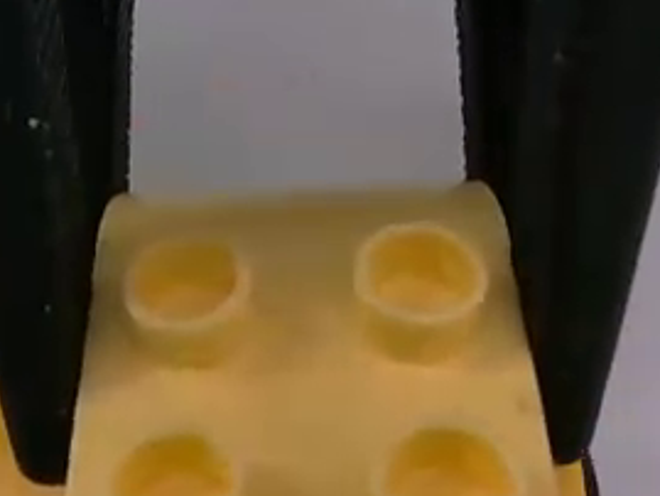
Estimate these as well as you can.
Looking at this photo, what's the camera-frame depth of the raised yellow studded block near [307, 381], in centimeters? About 6.8 cm
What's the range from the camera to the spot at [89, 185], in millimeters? About 79 mm
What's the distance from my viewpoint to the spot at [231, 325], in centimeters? About 6.8 cm
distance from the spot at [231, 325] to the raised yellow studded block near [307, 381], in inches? About 0.3 in
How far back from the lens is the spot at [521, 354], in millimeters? About 70 mm
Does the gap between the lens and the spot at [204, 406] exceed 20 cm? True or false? False
